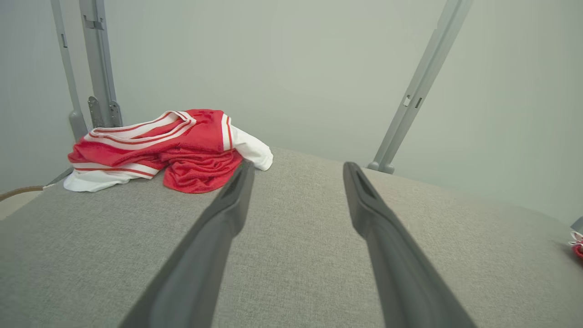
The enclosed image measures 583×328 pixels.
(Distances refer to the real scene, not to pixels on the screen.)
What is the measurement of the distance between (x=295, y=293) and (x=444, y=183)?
0.818 m

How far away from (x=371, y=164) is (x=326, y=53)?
1.326ft

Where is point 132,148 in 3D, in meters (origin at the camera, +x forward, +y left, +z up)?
(0.300, 0.217, 0.012)

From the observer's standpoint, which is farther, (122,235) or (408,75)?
(408,75)

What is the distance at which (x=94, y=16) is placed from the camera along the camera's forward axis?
0.600 metres

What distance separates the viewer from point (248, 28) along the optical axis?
1.991ft

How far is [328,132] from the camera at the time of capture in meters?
0.745

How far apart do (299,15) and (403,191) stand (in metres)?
0.509

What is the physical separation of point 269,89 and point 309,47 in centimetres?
16.8

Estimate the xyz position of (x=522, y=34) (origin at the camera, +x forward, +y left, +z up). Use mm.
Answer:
(562, -637, 334)

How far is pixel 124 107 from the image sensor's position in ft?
2.450

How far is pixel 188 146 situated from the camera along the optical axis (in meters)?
0.315

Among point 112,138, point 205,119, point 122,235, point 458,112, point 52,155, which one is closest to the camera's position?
point 122,235

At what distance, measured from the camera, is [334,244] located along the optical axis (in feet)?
0.904

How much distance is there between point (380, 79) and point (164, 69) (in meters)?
0.657

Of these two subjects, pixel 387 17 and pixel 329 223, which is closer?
pixel 329 223

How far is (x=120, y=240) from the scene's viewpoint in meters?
0.226

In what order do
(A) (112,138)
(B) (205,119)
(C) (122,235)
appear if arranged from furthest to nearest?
(B) (205,119), (A) (112,138), (C) (122,235)

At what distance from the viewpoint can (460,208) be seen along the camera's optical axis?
16.52 inches

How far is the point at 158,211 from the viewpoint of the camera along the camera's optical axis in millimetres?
266

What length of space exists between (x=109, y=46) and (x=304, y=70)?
1.958 ft

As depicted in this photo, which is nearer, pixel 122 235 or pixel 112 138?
pixel 122 235

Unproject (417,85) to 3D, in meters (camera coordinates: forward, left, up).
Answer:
(0.653, -0.381, 0.212)
